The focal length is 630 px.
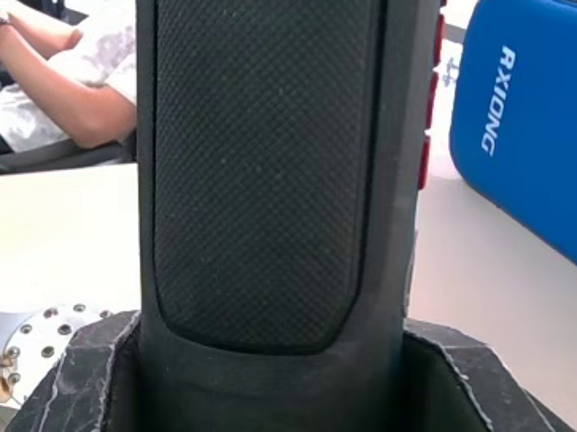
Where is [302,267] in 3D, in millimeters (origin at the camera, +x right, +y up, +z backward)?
(2, -6, -67)

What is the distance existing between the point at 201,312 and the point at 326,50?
31mm

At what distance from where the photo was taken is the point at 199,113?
6.5 centimetres

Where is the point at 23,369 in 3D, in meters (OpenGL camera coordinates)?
(-0.100, -0.058, -0.223)

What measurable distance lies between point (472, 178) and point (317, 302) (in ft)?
2.02

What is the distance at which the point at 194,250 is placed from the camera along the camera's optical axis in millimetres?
68

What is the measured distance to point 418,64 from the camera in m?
0.07

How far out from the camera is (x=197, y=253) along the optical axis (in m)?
0.07

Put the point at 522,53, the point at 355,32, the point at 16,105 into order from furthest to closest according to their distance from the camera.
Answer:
1. the point at 16,105
2. the point at 522,53
3. the point at 355,32

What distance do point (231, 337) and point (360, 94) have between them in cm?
3.0

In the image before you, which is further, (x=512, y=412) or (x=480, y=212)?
(x=480, y=212)

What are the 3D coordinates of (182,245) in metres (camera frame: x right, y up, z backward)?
(-0.012, -0.003, -0.069)

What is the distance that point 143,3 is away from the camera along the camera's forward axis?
6.6cm

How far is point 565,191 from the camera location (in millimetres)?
547

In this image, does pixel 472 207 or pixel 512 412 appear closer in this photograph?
pixel 512 412

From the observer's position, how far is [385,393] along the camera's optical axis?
7.6cm

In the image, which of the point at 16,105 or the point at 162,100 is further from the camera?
the point at 16,105

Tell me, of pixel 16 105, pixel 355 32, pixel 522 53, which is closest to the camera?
pixel 355 32

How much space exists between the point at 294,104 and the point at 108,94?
113.9 centimetres

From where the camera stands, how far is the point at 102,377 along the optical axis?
0.07 m

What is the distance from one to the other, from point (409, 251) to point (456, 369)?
0.049 ft

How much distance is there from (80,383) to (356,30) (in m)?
0.05

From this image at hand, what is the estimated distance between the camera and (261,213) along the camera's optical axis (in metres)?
0.07
